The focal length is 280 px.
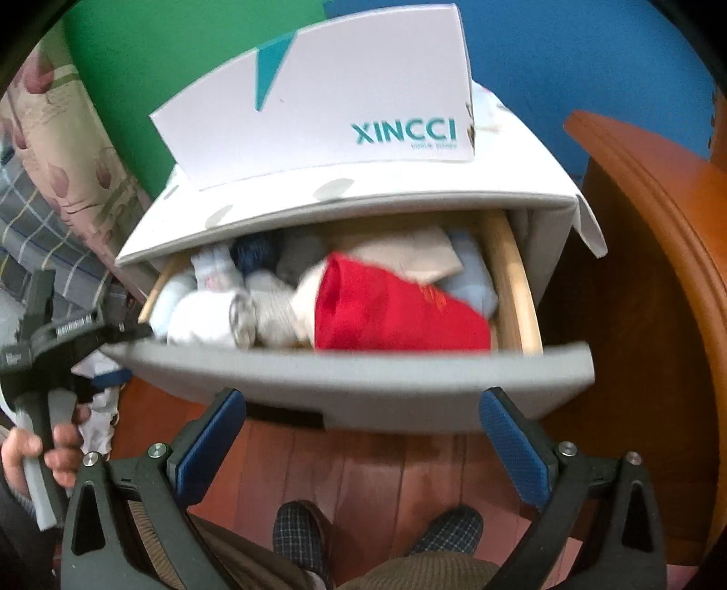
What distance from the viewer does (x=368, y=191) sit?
169 mm

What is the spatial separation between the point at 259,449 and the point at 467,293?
554 mm

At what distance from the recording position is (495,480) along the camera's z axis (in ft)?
1.317

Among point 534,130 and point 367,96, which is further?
point 534,130

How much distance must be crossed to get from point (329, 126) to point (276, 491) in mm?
621

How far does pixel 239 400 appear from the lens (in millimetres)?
99

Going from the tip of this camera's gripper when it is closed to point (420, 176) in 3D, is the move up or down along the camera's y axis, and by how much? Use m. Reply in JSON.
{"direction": "up", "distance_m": 0.124}

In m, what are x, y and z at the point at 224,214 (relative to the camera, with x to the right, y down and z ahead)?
(-0.115, -0.078, 0.204)

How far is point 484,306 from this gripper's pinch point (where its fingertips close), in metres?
0.143

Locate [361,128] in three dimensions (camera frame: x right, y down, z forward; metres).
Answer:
(-0.001, -0.126, 0.166)

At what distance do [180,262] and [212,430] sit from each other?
33.2cm

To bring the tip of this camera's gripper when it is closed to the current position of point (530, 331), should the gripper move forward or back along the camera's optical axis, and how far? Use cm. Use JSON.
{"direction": "forward", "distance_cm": 3.6}

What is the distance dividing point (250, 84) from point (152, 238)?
19.3 centimetres

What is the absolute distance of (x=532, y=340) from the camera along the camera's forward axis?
6.39 inches

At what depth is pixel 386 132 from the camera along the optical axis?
0.538 feet

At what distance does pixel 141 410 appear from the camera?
2.165 feet

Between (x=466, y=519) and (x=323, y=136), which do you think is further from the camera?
(x=466, y=519)

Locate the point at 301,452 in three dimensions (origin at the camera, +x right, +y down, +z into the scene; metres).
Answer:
(-0.127, 0.301, 0.517)

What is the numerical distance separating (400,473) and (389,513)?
0.085 m

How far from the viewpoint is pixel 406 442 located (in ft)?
1.600

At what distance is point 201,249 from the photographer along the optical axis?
0.270 meters

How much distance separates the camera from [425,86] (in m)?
0.128

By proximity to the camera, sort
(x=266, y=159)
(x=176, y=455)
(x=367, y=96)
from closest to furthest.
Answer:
(x=176, y=455) < (x=367, y=96) < (x=266, y=159)

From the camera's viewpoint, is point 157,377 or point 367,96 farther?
point 157,377

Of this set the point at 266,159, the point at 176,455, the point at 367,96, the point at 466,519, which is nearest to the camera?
the point at 176,455

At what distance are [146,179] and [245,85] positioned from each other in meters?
0.713

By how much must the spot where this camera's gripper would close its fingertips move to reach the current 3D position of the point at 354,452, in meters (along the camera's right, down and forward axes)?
(-0.016, 0.247, 0.368)
